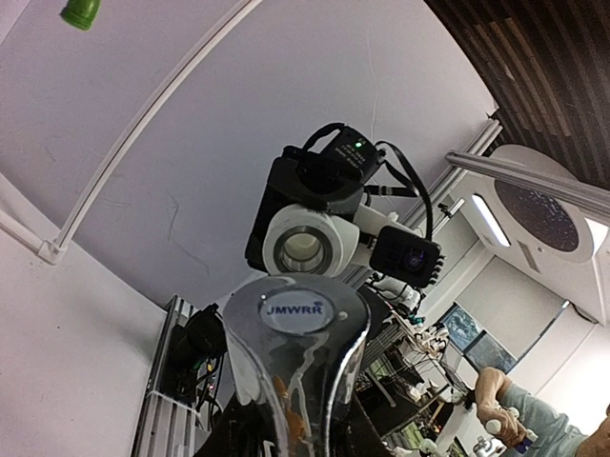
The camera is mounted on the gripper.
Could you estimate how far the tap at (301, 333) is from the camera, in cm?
It's 6.8 cm away.
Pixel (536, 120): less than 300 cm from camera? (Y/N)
Y
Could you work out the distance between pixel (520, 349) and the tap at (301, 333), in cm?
~506.3 cm
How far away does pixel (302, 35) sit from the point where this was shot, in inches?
It's 23.5 in away.
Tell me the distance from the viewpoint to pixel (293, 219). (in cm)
Its depth is about 16.5 cm.
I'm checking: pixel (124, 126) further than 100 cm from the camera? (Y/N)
N
